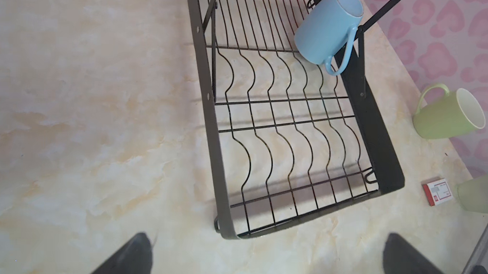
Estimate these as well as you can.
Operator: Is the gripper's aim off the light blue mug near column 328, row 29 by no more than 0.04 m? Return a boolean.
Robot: False
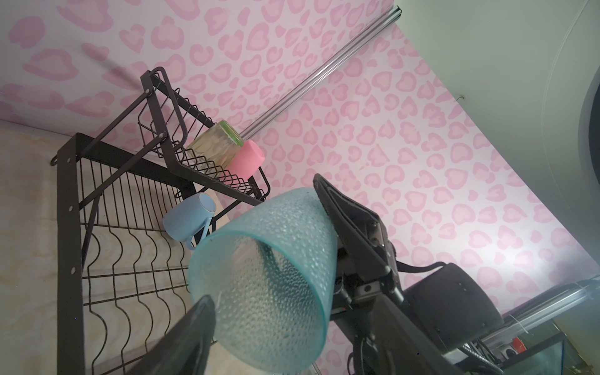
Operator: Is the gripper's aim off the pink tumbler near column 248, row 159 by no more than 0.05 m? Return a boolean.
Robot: False
